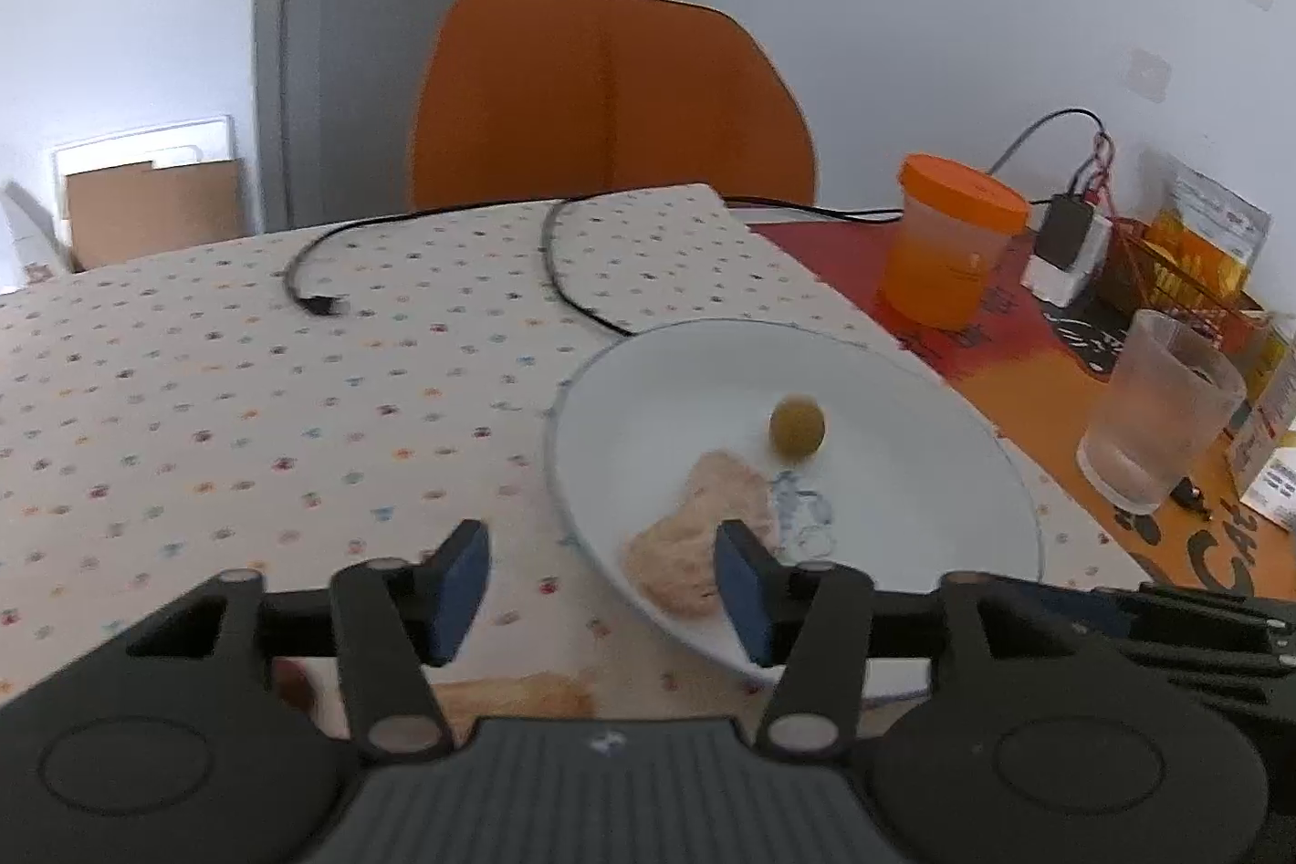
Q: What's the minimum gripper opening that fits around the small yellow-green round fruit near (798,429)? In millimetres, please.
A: I'd say 25 millimetres.
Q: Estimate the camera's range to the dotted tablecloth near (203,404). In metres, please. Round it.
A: Close to 0.28 metres.
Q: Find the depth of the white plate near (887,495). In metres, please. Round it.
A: 0.29 metres.
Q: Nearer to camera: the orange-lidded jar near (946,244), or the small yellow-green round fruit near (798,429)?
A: The small yellow-green round fruit, I think.
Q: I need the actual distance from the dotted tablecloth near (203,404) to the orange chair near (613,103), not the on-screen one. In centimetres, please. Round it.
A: Around 57 centimetres, point to point.
